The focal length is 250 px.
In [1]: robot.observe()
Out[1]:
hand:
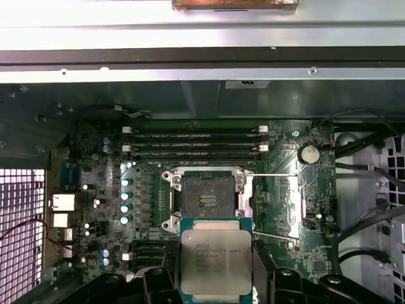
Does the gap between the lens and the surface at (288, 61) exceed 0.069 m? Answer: Yes.
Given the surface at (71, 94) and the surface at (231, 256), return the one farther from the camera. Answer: surface at (71, 94)
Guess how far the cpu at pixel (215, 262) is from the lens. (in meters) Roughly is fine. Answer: 0.15
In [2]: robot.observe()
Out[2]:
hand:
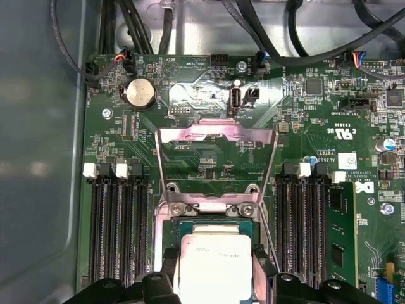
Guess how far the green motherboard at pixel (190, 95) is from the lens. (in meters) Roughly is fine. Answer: 0.18
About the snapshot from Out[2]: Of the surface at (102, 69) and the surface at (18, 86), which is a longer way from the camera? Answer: surface at (102, 69)
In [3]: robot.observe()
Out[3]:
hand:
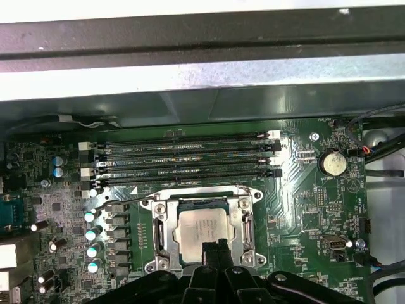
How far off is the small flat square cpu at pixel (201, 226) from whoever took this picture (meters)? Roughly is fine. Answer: 0.20
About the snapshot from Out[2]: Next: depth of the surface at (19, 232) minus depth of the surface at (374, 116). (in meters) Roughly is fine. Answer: -0.06
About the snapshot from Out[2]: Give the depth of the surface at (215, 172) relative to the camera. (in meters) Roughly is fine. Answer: 0.17
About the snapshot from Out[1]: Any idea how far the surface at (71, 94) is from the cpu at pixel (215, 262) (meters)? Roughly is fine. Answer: 0.16
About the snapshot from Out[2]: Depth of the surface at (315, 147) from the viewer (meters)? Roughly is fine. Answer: 0.17
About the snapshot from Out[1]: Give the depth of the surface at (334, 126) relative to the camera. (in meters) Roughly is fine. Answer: 0.30
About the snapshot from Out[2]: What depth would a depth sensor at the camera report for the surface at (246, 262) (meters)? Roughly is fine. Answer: 0.15
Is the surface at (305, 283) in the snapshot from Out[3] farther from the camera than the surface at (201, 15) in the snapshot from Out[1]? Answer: No.
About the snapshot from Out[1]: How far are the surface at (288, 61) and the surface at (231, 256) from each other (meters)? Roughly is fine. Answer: 0.12
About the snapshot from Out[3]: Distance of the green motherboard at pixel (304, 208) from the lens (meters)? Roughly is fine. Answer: 0.21
